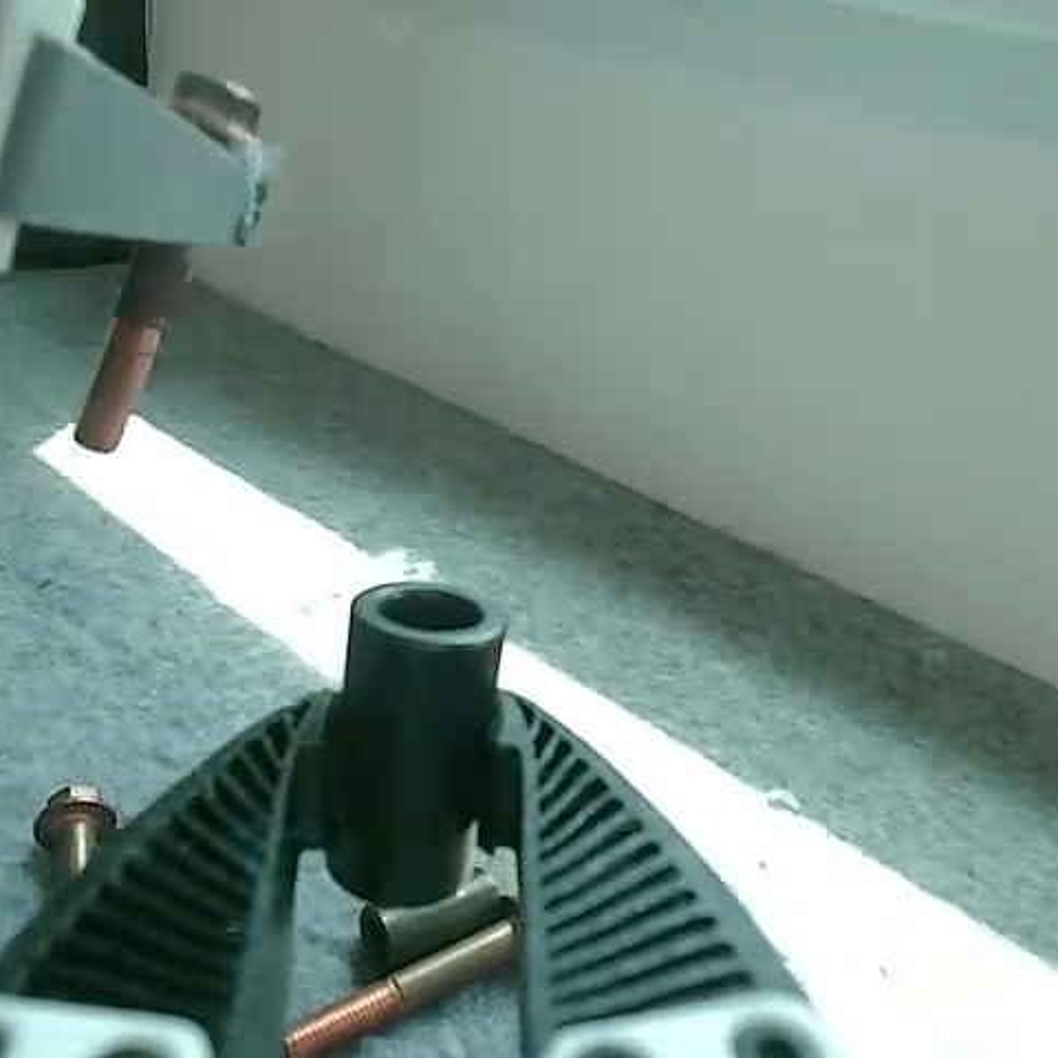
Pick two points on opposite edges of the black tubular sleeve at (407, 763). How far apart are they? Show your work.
True span ~ 4.0 cm
Endpoints: (393, 905), (426, 583)
Span in the image = sqrt((426 - 393)**2 + (905 - 583)**2) = 324 px
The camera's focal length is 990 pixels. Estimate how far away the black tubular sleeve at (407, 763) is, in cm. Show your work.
Depth = focal length * true span / span in the image = 990 * 4.0 / 324 = 12.2 cm
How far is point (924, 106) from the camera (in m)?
0.409
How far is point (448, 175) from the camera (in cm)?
57.0
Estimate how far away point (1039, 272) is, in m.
0.400
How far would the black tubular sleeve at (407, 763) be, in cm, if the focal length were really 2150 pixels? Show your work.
Depth = focal length * true span / span in the image = 2150 * 4.0 / 324 = 26.5 cm
